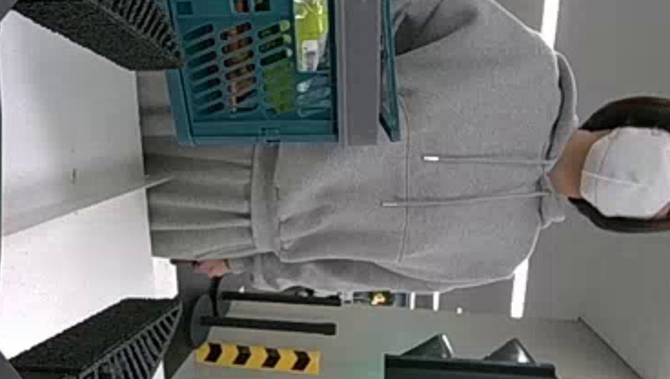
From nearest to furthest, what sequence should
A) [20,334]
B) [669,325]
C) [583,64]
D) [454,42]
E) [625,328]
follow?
1. [20,334]
2. [454,42]
3. [669,325]
4. [625,328]
5. [583,64]

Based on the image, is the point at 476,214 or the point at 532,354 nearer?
the point at 476,214

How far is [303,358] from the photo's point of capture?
245.2 centimetres

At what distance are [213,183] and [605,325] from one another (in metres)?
3.04

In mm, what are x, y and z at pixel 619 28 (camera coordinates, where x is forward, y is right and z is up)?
(2668, 1943, 1102)

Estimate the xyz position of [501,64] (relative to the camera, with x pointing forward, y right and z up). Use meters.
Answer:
(0.592, 0.251, 0.188)

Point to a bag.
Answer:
(310, 22)

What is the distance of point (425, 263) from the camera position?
64.4 cm

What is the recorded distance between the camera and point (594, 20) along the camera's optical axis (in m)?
2.97

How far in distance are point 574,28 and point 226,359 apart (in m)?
3.69

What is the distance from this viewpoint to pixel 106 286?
0.51m

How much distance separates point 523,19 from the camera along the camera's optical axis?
4389mm

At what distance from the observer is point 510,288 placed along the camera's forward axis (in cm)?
443.8

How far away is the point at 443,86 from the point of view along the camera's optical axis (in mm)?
586

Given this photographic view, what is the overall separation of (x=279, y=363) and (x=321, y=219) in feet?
6.97

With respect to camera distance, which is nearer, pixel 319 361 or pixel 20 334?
pixel 20 334

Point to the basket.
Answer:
(255, 132)

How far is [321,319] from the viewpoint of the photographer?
9.779 ft

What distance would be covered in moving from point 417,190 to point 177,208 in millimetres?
381
